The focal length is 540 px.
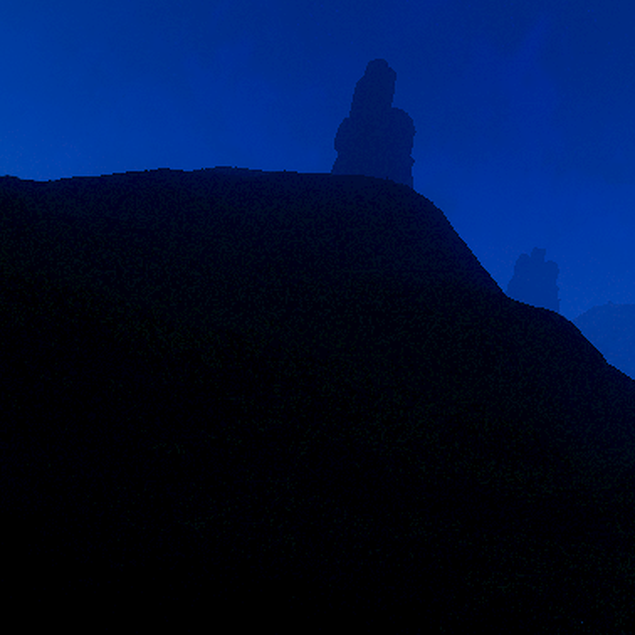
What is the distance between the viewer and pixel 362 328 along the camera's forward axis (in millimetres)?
23374

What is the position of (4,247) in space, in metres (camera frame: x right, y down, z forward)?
(-11.10, -2.41, 20.62)

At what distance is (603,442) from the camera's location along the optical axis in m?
25.4

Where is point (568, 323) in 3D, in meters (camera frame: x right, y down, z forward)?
(15.05, 0.31, 31.19)

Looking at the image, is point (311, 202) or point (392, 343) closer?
point (392, 343)

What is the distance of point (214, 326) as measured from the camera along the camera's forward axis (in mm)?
20875

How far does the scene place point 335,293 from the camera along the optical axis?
27.0m

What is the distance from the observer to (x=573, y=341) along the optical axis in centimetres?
2930

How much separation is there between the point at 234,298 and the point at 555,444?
15423 millimetres

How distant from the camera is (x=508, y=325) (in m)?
26.9

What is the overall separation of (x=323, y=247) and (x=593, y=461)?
19.8 metres

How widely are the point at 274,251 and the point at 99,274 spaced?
10.0m

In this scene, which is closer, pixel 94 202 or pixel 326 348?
pixel 326 348

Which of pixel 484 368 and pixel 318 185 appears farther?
pixel 318 185

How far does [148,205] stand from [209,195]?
610cm

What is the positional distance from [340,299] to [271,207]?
14.8m

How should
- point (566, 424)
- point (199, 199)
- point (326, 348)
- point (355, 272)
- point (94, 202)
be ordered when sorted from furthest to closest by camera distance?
point (199, 199)
point (94, 202)
point (355, 272)
point (566, 424)
point (326, 348)

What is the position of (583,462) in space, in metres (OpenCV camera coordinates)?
(10.10, 5.47, 19.17)

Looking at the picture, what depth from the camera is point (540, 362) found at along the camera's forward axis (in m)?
26.3

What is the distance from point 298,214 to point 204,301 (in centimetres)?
1540

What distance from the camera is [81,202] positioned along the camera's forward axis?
3388 centimetres

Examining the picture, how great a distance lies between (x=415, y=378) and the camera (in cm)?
2079

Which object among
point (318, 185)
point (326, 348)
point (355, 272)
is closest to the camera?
point (326, 348)
